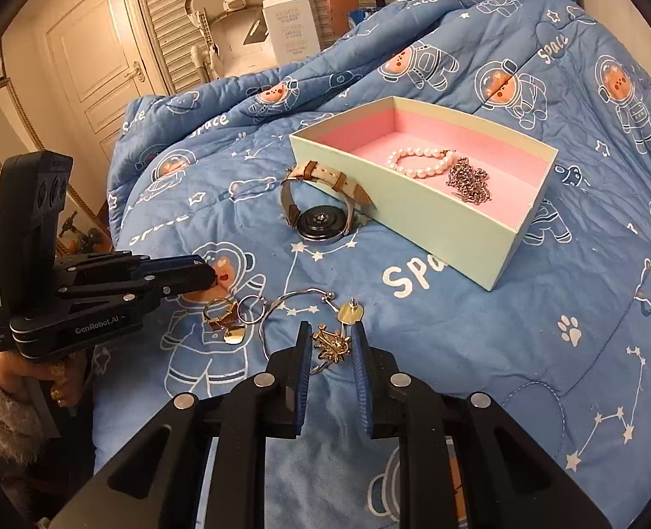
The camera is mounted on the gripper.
In this photo, of the point at x=306, y=387 and the gold spiky charm at x=330, y=341, the one closer to the camera is the point at x=306, y=387.
The point at x=319, y=146 sits 19.2 centimeters from the camera.
Given the point at x=468, y=256 and the beige strap at x=321, y=172, the farther one from the lens is the beige strap at x=321, y=172.
